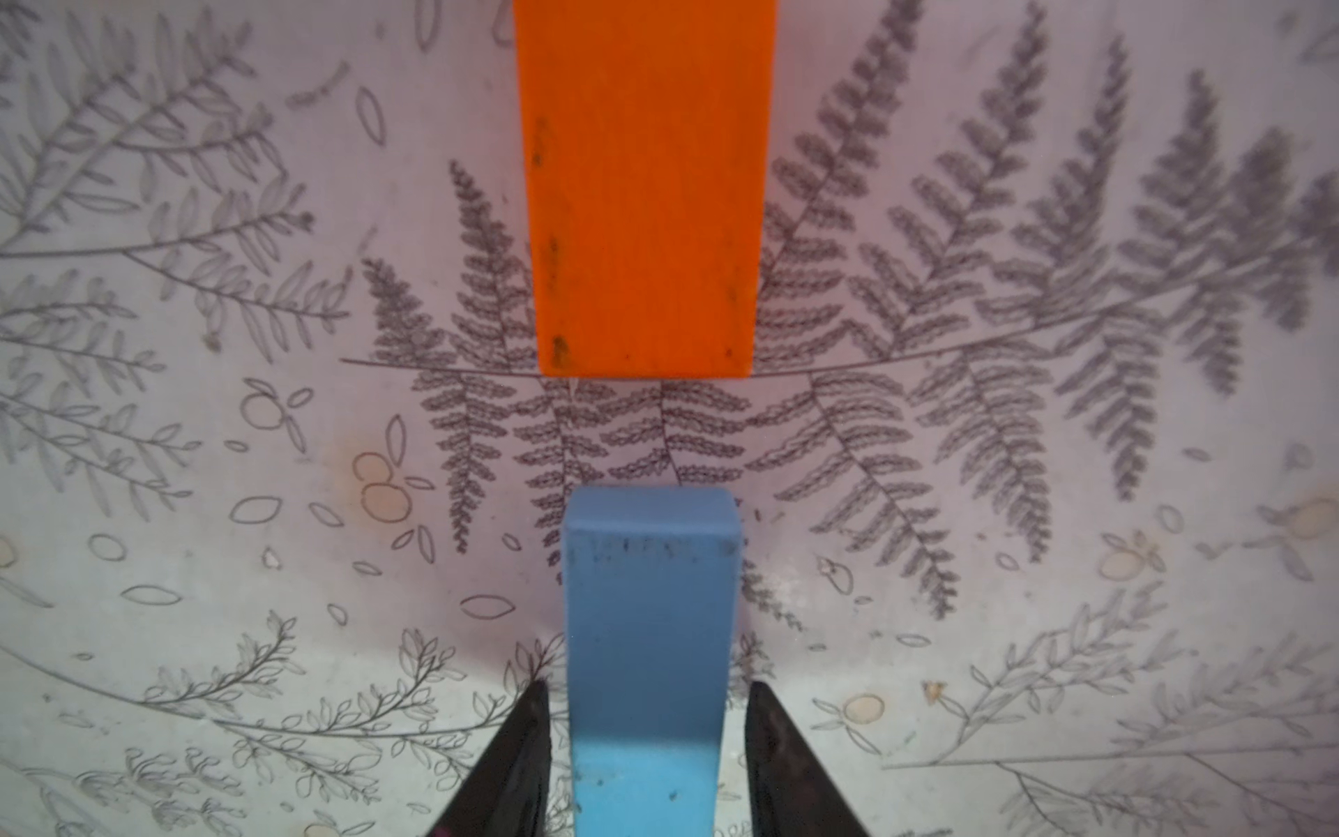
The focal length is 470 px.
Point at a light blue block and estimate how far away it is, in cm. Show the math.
Position in the image: (652, 615)
Opposite edges: (567, 661), (729, 661)
Size in pixels = 729 − 567 = 162 px
Actual size ≈ 2.7 cm
Distance from the camera = focal length × actual size / size in pixels = 470 × 2.7 / 162 = 7.8 cm
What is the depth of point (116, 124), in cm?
6.4
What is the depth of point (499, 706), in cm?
9.9
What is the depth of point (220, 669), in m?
0.10
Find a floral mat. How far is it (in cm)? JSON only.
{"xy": [218, 450], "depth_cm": 8.0}
